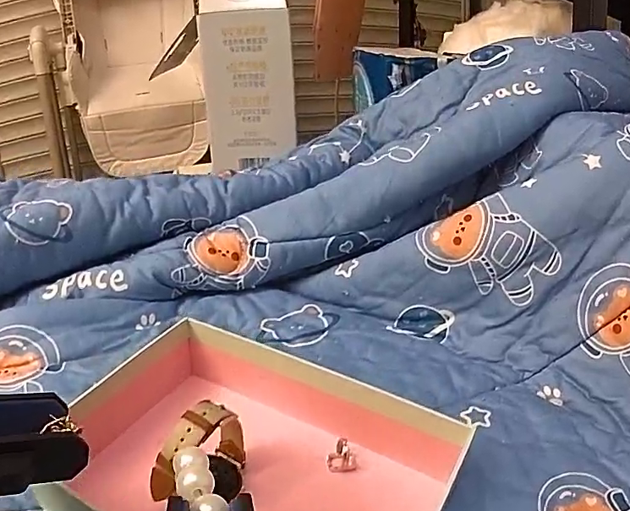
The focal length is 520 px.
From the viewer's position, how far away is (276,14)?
0.609 meters

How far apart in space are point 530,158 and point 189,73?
3.550ft

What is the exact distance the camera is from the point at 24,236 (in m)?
0.376

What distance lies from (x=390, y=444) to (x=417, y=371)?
0.092m

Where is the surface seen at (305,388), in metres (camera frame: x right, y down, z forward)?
(-0.005, 0.081, 0.309)

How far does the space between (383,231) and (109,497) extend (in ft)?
0.994

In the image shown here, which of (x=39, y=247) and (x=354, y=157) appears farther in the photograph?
(x=354, y=157)

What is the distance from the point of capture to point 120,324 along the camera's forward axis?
387 millimetres

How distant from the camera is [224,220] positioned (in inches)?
18.22

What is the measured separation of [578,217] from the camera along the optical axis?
35.4 centimetres

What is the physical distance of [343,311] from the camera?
1.430 ft

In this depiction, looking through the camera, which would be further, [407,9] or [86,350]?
[407,9]

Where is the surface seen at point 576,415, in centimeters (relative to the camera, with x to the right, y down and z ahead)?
(19.8, 10.4, 33.7)

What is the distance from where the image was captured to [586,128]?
41.1cm

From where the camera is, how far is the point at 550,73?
449 mm

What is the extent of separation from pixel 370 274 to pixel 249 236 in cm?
10.6

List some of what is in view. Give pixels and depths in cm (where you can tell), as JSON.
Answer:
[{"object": "small silver ring", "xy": [341, 456]}, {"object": "beige strap", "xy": [205, 432], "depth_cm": 23.5}]

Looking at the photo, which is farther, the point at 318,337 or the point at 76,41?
the point at 76,41
